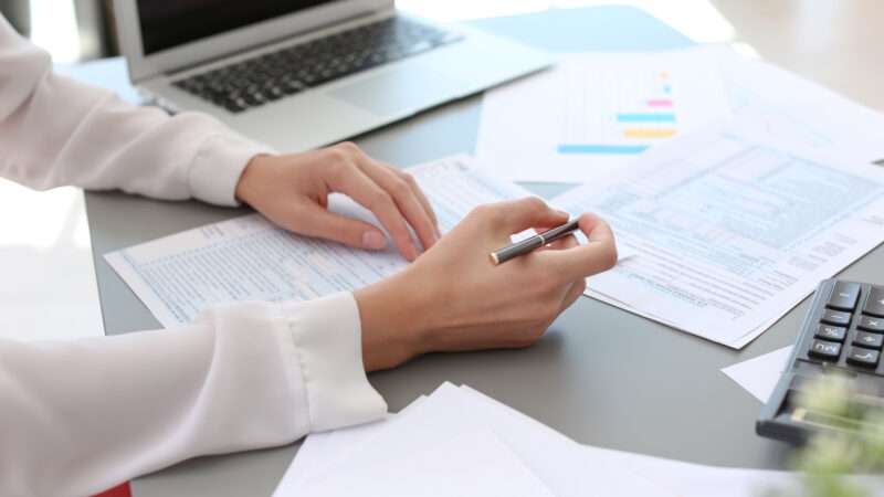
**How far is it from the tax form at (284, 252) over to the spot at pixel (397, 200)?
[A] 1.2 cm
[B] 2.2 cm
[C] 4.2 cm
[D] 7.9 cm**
[D]

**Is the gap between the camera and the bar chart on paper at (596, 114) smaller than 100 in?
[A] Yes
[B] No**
[A]

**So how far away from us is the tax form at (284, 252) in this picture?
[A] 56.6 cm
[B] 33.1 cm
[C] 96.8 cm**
[C]

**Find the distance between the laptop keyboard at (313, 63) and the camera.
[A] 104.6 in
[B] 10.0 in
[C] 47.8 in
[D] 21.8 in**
[C]

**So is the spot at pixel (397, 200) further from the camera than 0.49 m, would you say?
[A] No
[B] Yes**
[B]

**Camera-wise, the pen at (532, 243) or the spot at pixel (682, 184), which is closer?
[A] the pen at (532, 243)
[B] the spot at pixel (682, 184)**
[A]

